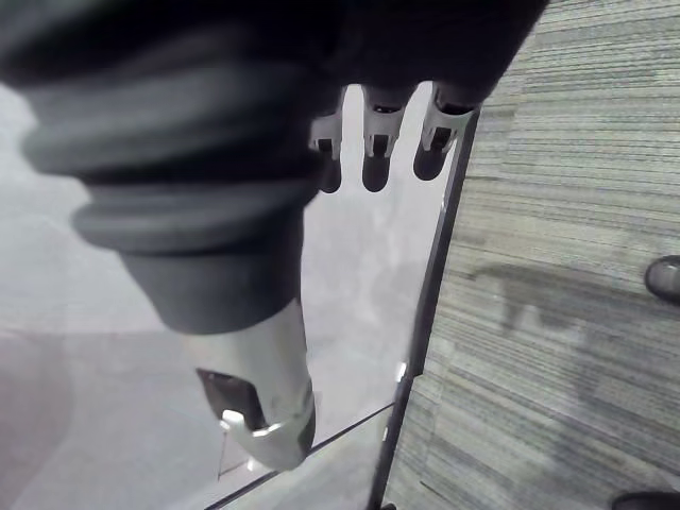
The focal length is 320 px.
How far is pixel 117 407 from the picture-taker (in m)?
0.27

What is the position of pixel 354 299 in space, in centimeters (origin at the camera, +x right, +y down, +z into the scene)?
(3.4, 4.7, 47.7)

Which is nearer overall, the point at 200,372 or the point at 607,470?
the point at 200,372

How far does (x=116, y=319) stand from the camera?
0.813 feet

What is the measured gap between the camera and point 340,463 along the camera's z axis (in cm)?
58.0

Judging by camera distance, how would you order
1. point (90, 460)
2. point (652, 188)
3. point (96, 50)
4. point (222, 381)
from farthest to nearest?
point (652, 188) → point (90, 460) → point (222, 381) → point (96, 50)

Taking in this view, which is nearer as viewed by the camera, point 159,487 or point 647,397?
point 159,487

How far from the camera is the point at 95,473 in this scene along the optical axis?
0.27 m

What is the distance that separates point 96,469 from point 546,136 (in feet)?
2.44

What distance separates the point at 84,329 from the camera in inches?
9.20

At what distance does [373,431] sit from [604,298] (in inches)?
18.38

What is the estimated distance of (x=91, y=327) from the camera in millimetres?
237

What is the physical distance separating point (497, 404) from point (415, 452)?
8.62 inches

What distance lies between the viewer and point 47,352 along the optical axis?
0.22 meters

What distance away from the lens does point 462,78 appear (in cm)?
7.8

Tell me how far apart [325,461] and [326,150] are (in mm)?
548

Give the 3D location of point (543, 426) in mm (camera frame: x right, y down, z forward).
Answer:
(360, 270, 541)

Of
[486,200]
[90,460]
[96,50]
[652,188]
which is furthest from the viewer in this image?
[486,200]

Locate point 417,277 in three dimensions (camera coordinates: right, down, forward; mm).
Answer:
(164, 20, 612)

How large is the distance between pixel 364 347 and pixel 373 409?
168 millimetres

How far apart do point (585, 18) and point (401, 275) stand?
511 mm

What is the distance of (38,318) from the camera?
212 mm

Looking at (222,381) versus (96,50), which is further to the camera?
(222,381)
